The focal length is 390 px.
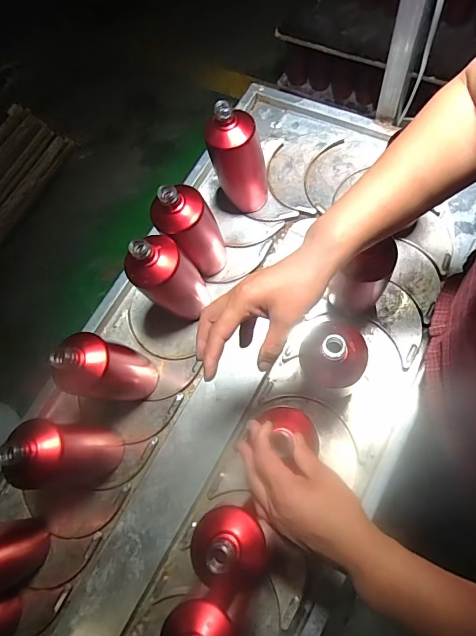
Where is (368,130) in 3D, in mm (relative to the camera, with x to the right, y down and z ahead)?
(249, -357, 724)

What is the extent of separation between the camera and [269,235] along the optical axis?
0.71 m

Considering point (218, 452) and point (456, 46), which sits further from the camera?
point (456, 46)

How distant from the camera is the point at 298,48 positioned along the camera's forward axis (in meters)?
1.36

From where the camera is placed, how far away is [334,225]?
1.135 feet

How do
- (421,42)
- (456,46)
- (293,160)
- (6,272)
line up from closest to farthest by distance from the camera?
(421,42), (293,160), (456,46), (6,272)

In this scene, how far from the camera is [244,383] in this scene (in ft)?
2.05

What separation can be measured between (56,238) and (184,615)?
5.007 ft

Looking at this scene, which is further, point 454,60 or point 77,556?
point 454,60

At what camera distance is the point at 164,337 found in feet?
2.26

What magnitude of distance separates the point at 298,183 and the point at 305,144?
0.09 metres

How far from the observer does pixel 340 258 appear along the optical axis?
0.34 m

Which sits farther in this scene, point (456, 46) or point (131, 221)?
point (131, 221)

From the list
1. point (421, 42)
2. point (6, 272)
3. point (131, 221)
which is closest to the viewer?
point (421, 42)

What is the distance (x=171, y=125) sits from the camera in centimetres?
167.4

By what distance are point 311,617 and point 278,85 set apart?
1.75 meters

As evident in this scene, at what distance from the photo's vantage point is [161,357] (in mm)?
673

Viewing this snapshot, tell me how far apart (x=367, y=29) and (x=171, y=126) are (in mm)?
840

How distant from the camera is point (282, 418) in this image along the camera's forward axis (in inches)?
17.38

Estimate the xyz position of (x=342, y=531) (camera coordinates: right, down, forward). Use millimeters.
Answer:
(89, 181, 337)

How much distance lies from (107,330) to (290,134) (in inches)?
20.26

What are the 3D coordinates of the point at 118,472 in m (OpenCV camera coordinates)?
(-0.185, 0.239, 0.630)

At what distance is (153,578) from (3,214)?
1455mm
